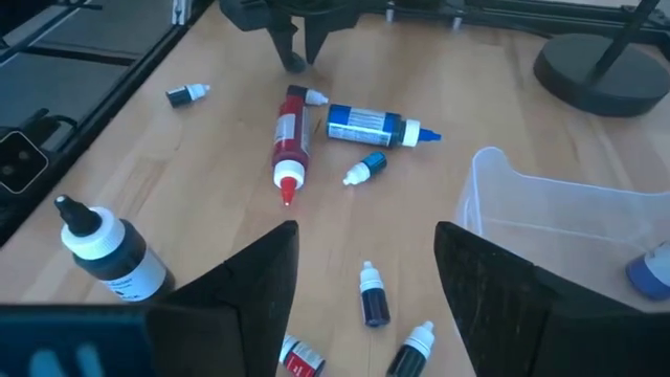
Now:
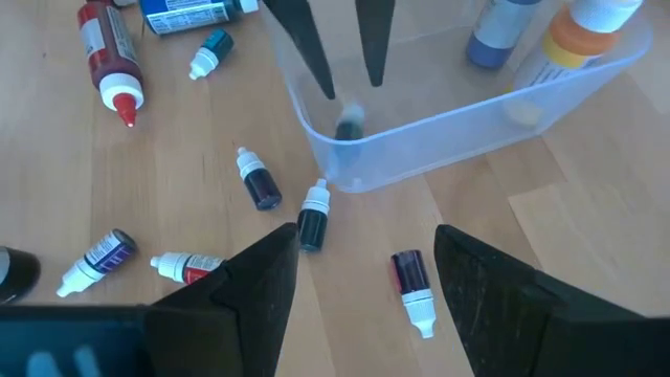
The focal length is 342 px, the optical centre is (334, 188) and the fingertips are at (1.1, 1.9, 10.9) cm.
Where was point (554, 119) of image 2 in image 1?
out of view
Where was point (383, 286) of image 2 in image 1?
out of view
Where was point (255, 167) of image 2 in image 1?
[376, 285]
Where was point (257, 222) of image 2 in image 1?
[359, 335]
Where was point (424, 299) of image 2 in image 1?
out of view
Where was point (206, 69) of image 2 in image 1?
[358, 180]
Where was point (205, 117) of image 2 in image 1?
[343, 219]
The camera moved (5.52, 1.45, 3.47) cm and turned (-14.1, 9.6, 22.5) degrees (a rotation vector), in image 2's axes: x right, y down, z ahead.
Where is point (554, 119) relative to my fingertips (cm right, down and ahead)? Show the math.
In image 1: out of view, so can't triangulate
Depth by eye ≈ 23.2 cm
Right of the camera ≈ 15.1 cm
Down from the camera ≈ -4.7 cm
From the fingertips = (right, down, depth) − fingertips = (15.1, -4.7, 23.2) − (1.1, 1.9, 10.9) = (14.0, -6.6, 12.3) cm
Between the fingers? no
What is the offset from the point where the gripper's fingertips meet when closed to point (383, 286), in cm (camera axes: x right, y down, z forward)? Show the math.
In image 1: out of view, so can't triangulate
Depth by eye ≈ 21.1 cm
Right of the camera = (x − centre x) × depth / focal length = (383 − 334) × 21.1 / 342 = 3.0 cm
Down from the camera = (y − centre y) × depth / focal length = (286 − 188) × 21.1 / 342 = 6.0 cm
From the fingertips = (right, down, depth) − fingertips = (3.0, 6.0, 21.1) − (1.1, 1.9, 10.9) = (1.9, 4.1, 10.2) cm
Between the fingers? no
